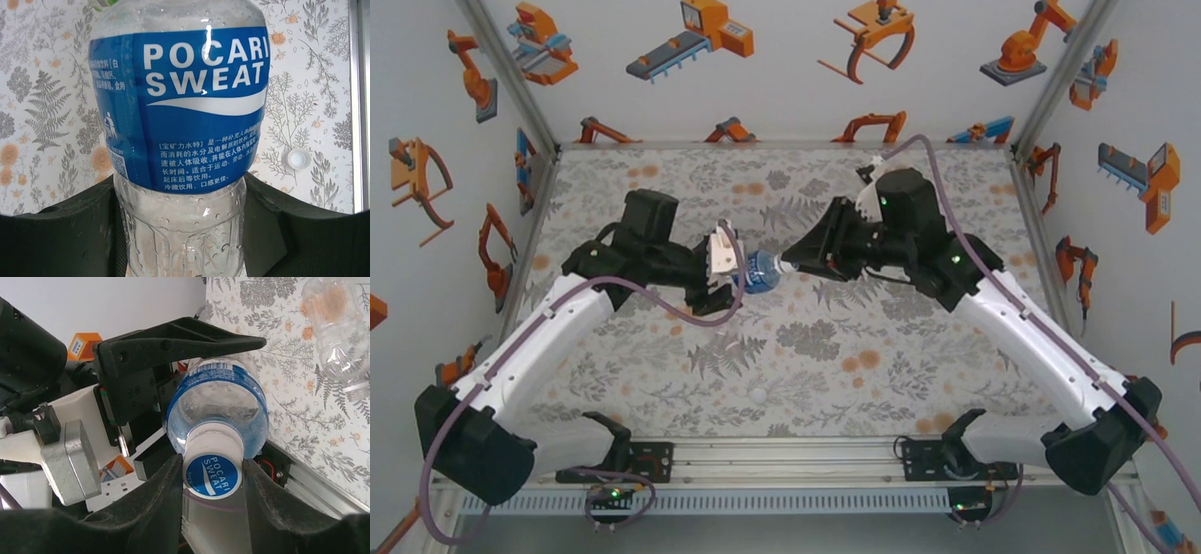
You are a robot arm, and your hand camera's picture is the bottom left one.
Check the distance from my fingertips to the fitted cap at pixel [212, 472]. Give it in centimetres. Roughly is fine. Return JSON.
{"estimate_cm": 1}
